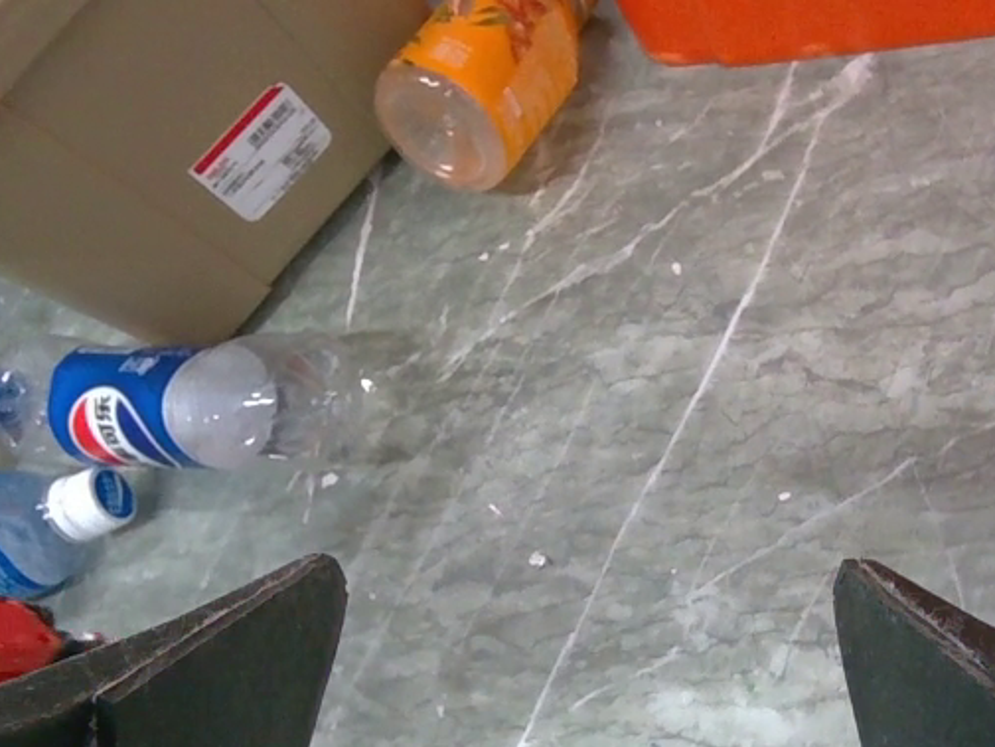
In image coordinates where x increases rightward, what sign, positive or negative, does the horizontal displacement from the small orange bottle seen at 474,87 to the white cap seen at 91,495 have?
negative
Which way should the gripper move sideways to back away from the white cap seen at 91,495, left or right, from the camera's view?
right
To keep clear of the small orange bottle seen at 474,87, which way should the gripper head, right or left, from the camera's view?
right
